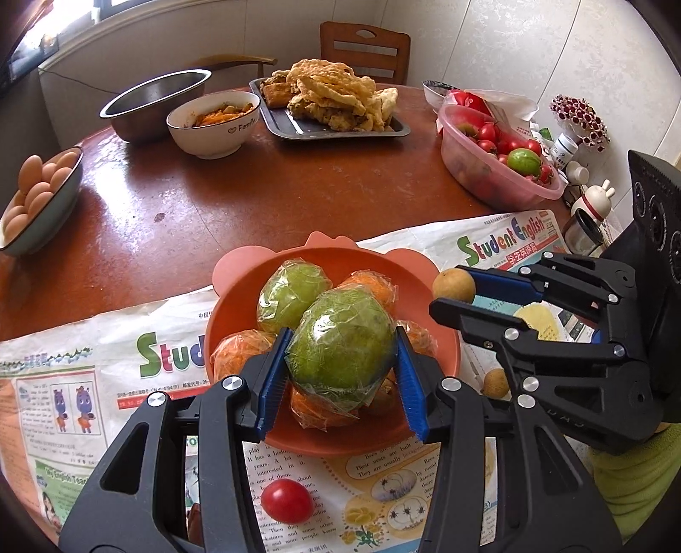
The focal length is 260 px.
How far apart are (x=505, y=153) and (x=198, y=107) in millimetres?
453

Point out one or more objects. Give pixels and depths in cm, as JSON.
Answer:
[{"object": "wrapped green fruit", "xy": [345, 340], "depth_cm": 9.2}, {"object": "matt orange plastic bowl", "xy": [238, 298], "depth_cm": 15.4}, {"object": "glossy red-brown wooden counter", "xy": [264, 204], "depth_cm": 23.3}]

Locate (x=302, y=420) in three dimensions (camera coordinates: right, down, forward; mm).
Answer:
(-19, 74, 116)

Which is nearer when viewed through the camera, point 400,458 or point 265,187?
point 400,458

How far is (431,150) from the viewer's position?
34.7 centimetres

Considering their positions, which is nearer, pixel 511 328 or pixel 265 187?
pixel 511 328

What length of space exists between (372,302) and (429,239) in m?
0.149

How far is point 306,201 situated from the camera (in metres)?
0.243

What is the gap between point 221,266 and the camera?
0.526 ft

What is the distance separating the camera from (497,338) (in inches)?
4.14

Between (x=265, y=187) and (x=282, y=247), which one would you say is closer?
(x=282, y=247)

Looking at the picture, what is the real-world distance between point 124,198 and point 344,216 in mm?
252

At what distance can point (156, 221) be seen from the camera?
20.4cm

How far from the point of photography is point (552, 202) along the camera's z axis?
1.171 feet

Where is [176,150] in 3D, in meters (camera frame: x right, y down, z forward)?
(-0.215, -0.161, 0.270)

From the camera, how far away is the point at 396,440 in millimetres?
120

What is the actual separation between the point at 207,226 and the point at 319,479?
215 mm

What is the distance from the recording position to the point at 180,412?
0.065 metres
